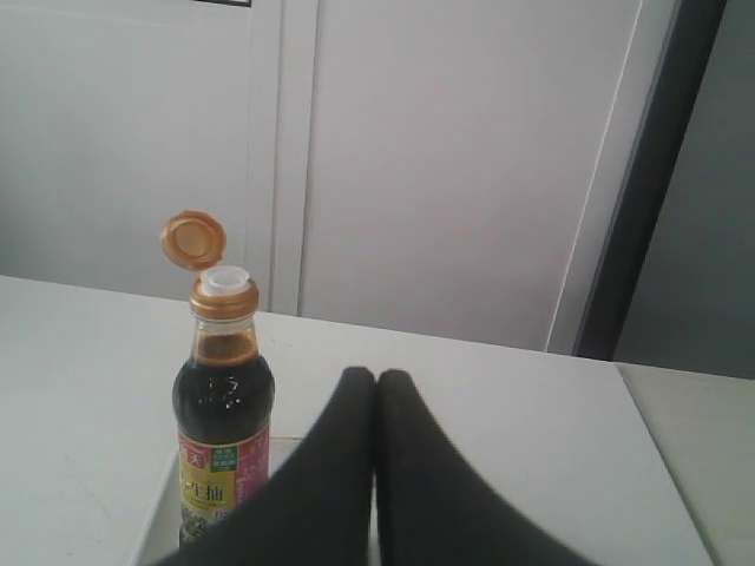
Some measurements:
(1) How much is the width of the open cap? I need it in mm.
Solution: about 39 mm
(2) The tray — depth? I need it in mm.
Solution: about 470 mm
(3) How far is the bottle @ (221, 414) from the tray @ (159, 520)? I need it in mm.
Solution: about 172 mm
(4) Range to the open cap? I need it in mm.
Solution: about 371 mm
